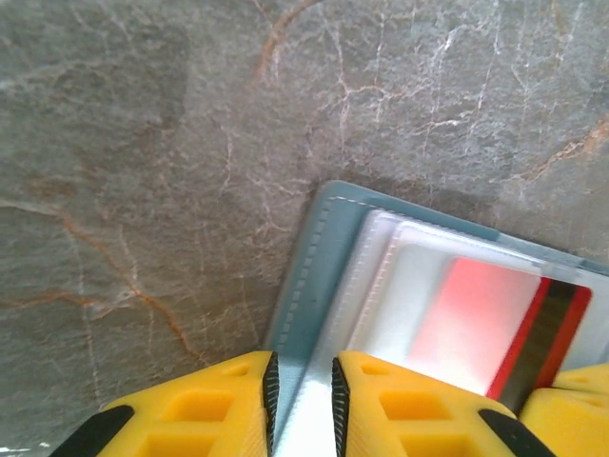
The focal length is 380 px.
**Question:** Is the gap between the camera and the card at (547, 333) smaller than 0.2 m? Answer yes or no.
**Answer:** Yes.

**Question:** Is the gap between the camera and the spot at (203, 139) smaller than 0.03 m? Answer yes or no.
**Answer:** No.

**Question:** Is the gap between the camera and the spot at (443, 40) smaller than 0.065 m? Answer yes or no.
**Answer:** No.

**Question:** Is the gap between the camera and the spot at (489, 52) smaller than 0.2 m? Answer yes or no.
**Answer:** Yes.

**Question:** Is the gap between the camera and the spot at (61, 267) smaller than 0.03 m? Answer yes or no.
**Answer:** No.

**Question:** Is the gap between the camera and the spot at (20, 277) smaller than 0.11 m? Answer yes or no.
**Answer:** Yes.

